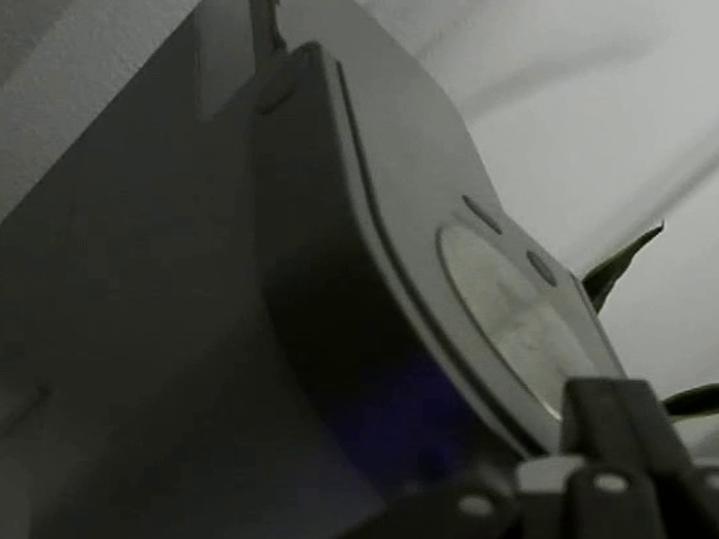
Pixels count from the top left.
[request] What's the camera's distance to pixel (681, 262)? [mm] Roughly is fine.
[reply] 827
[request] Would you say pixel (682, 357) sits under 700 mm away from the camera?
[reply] no
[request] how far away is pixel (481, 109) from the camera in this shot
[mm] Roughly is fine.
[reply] 687
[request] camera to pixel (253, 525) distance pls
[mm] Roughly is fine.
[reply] 203
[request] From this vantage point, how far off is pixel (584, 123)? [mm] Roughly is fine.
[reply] 714
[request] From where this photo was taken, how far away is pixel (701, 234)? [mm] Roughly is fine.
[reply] 811
